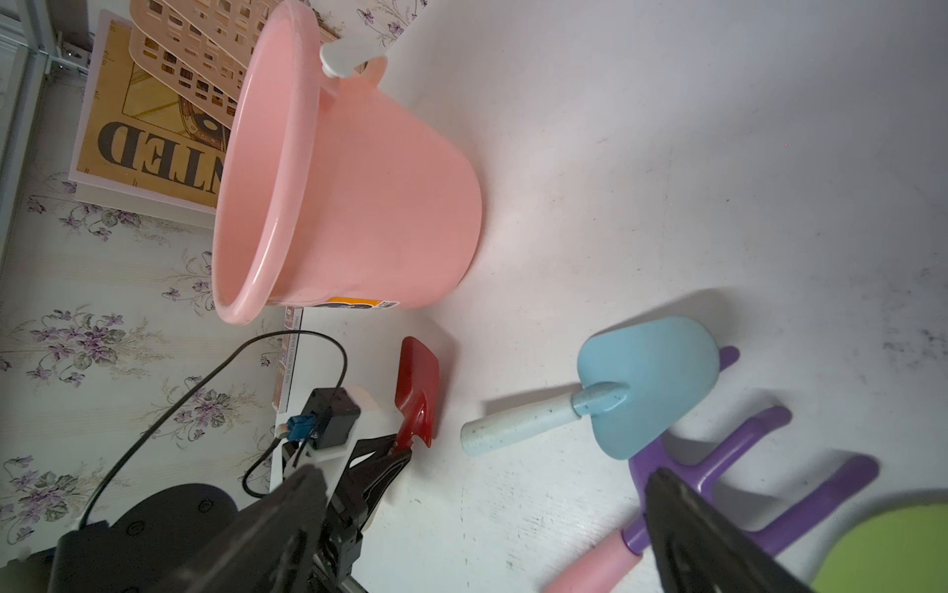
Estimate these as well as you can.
Operator check: the pink bucket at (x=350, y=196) left or right of TCP? Tell me briefly.
Answer:
I'm going with left.
Looking through the gripper camera, what's the vertical distance between the gripper's aim line and the pink bucket? Tell me briefly.
Answer:
Estimate: 1.8 inches up.
